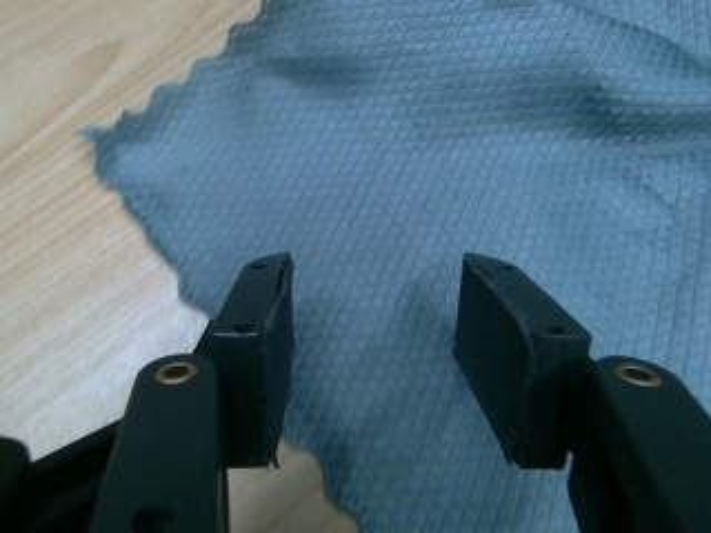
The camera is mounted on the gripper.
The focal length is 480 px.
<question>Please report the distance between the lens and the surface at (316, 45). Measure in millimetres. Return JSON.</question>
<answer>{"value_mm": 136}</answer>
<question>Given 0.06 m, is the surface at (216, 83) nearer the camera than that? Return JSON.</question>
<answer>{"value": false}</answer>
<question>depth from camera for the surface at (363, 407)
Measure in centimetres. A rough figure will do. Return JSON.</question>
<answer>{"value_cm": 11}</answer>
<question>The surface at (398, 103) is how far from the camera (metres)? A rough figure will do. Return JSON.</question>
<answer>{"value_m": 0.14}</answer>
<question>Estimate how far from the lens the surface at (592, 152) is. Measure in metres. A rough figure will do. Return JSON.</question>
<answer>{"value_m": 0.13}</answer>
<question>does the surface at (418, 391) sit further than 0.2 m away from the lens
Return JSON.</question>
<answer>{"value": false}</answer>
